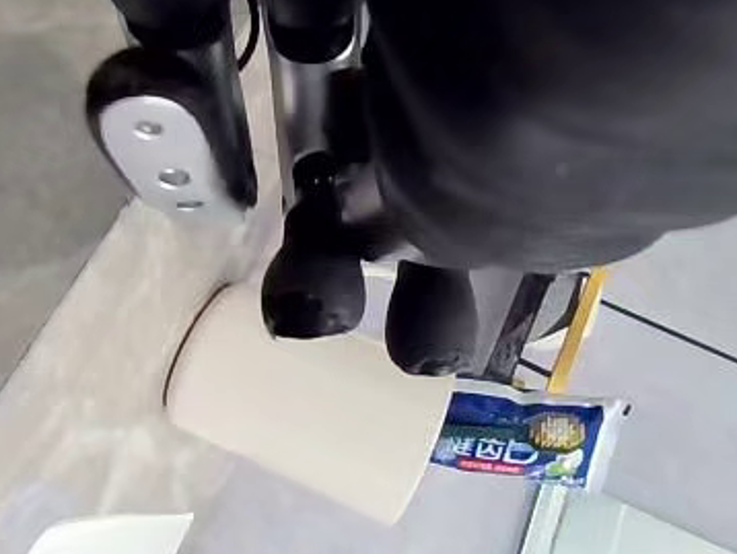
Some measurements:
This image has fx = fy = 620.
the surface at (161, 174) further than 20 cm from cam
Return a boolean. False
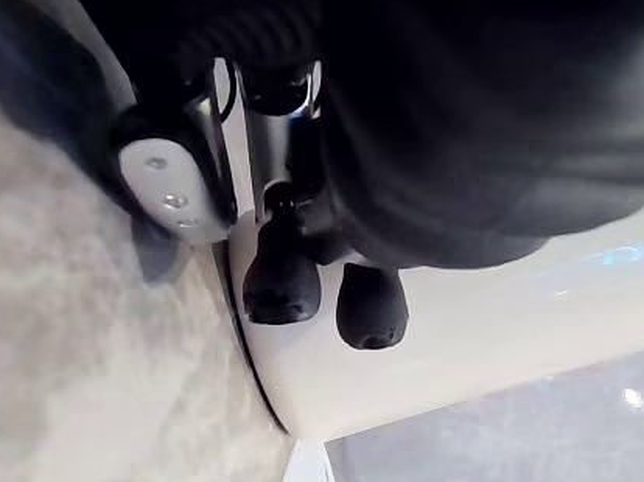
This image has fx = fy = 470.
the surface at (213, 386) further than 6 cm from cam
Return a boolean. True
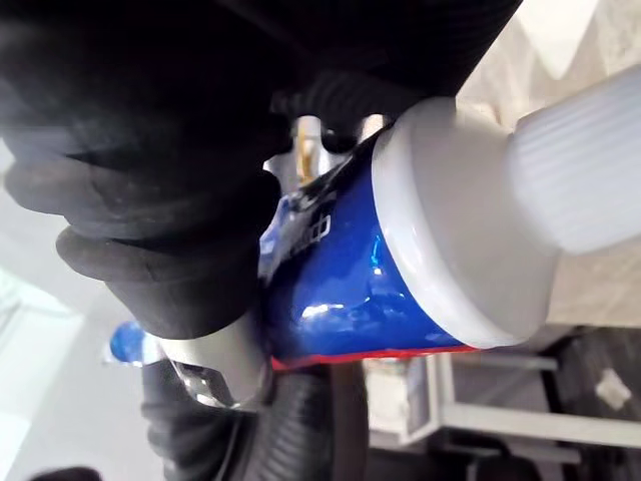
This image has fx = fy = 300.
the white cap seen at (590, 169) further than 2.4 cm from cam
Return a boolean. True
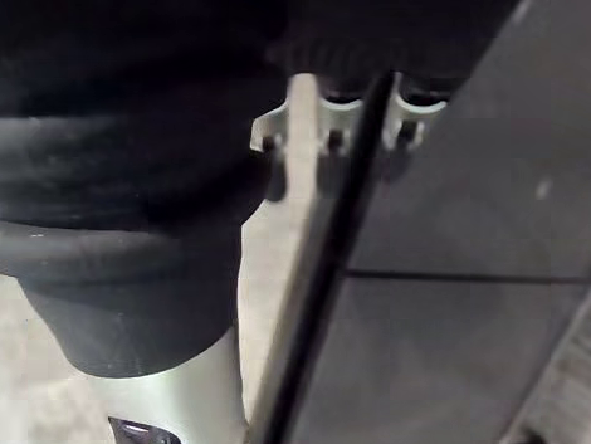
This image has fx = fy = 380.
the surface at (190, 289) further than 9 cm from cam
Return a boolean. False
